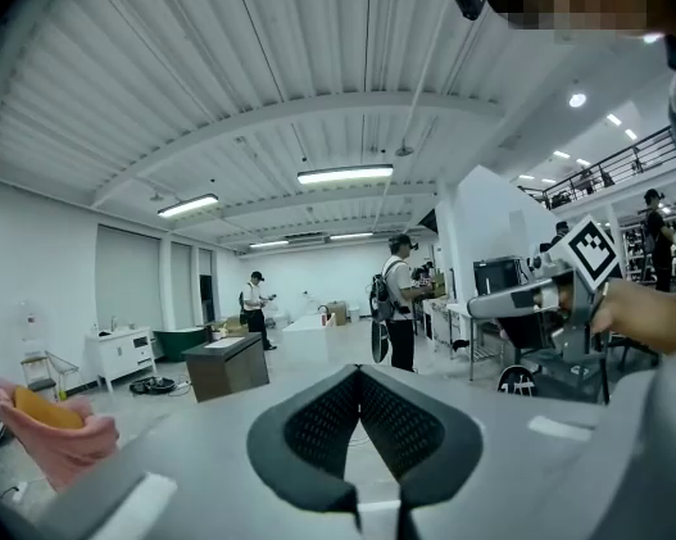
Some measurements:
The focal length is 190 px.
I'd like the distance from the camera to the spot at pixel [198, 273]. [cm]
463.1 cm
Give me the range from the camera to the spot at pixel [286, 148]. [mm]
2143 mm
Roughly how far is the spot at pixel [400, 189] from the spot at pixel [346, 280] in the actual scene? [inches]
110.1 in
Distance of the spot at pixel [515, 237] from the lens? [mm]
2770 mm
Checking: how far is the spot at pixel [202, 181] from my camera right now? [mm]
2486 mm
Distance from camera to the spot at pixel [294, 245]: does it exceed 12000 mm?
No
